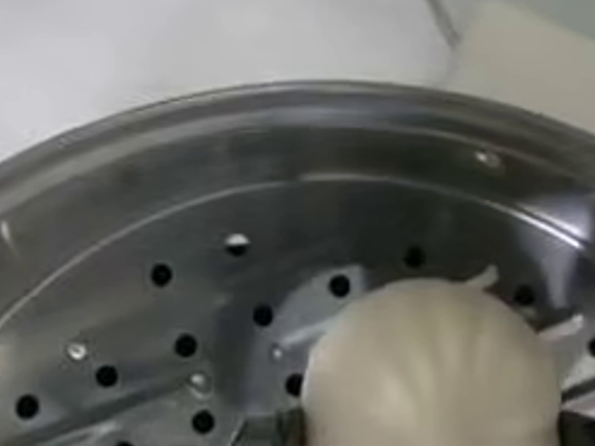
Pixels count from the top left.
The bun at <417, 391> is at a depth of 0.216 metres.
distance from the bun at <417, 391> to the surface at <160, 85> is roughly 0.250 metres
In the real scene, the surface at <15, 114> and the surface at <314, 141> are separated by 0.262 metres, point to point.
